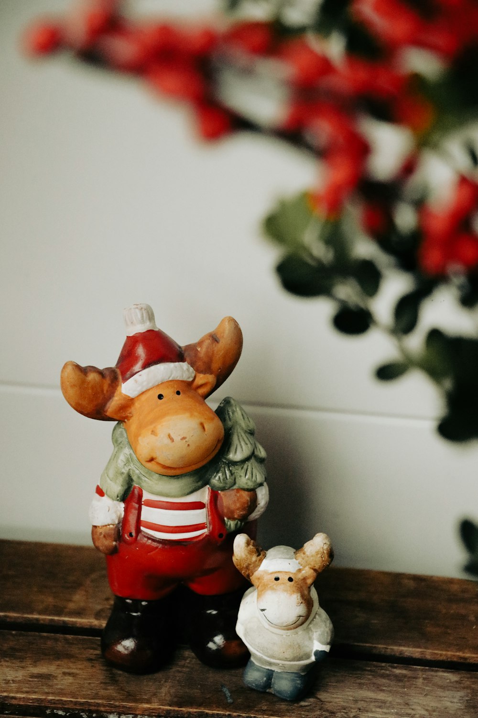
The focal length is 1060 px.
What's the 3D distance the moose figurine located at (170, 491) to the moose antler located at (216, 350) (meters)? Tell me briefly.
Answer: Just about 0.064 meters.
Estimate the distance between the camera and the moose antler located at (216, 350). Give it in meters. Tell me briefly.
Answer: I'd estimate 0.463 meters.
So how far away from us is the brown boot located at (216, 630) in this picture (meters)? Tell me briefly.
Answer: I'd estimate 0.472 meters.
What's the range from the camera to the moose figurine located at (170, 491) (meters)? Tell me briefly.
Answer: 0.452 meters, roughly.
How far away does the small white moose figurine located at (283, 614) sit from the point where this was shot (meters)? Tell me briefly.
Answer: It's 0.436 meters away.
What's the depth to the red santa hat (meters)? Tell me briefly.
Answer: It's roughly 0.453 meters from the lens.
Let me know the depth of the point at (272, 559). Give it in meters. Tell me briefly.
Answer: 0.451 meters from the camera.
